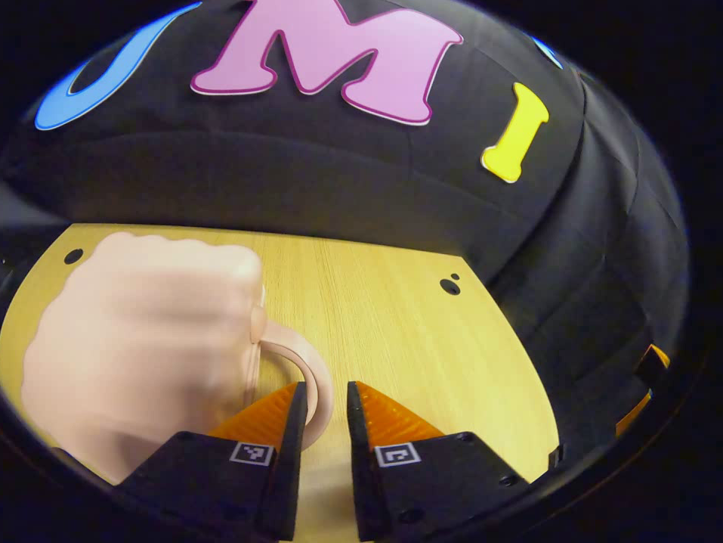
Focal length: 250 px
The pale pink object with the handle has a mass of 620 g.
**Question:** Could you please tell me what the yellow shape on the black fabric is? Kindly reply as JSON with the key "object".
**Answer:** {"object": "letter I"}

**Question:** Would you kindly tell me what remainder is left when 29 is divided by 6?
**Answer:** The remainder is 5.

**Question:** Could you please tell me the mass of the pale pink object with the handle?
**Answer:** 620 g

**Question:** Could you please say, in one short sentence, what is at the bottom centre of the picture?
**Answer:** It is a pair of gripper fingers.

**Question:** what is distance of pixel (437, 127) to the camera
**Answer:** 31.5 cm

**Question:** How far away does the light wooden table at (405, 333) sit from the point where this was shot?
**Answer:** 40.6 cm

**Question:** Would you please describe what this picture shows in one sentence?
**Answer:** A gripper with orange-backed fingers reaches toward a pale pink object with a curved handle on a light wooden table, in front of black fabric decorated with colourful letters.

